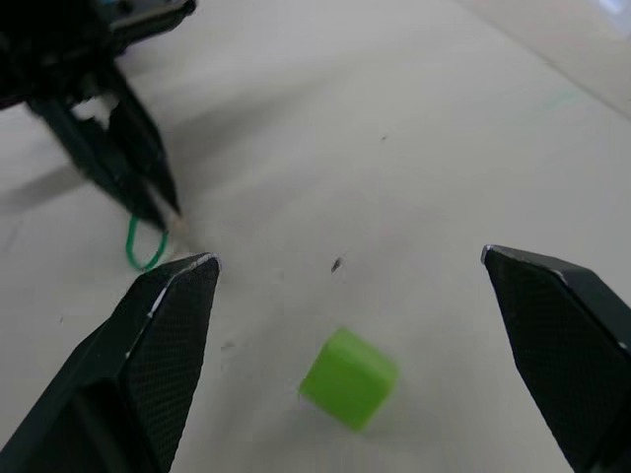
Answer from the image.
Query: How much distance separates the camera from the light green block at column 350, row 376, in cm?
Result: 13cm
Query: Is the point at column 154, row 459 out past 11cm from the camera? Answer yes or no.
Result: no
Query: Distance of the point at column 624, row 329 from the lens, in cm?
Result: 6cm
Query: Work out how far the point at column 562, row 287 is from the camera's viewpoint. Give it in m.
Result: 0.07m
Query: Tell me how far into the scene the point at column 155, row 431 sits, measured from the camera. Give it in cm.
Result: 6cm
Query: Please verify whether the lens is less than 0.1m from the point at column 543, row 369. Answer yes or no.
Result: yes
